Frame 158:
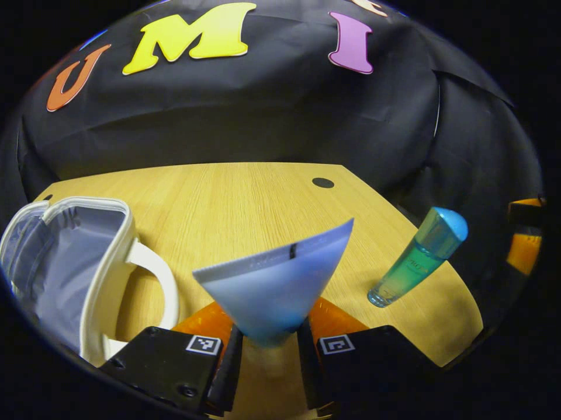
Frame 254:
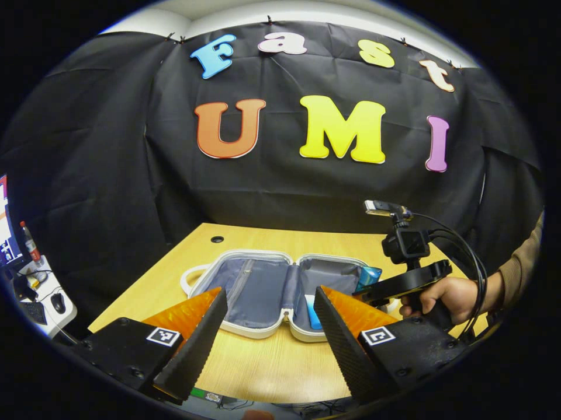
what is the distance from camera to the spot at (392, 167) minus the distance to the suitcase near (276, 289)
0.257 metres
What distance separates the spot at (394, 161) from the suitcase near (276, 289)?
0.667 metres
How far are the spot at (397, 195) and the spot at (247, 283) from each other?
0.682 metres
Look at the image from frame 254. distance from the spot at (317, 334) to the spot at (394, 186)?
0.670 metres
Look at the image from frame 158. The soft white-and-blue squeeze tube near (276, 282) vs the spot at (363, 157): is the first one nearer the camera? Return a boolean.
true
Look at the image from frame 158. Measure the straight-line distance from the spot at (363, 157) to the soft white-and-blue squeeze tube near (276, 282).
0.566 metres
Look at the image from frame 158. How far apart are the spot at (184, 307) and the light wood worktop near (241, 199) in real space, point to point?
0.227 metres
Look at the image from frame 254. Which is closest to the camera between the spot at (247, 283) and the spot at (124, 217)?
the spot at (247, 283)
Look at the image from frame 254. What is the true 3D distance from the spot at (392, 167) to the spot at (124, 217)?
1.097 metres
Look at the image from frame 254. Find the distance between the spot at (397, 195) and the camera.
0.665 metres
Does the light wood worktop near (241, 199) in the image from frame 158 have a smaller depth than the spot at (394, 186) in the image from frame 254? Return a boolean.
true
